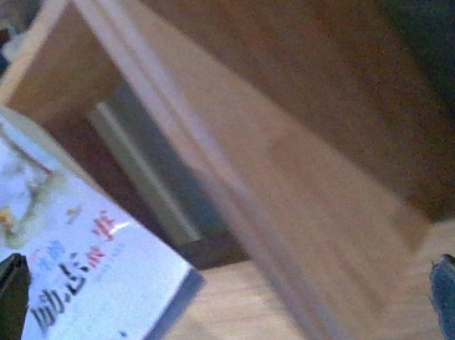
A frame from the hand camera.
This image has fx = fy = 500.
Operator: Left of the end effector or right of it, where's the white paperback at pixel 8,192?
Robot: Left
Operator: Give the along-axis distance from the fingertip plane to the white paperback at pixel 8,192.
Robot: About 19.6 cm
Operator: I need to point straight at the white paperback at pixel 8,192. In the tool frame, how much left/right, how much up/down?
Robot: Left 12.7 cm; down 11.1 cm
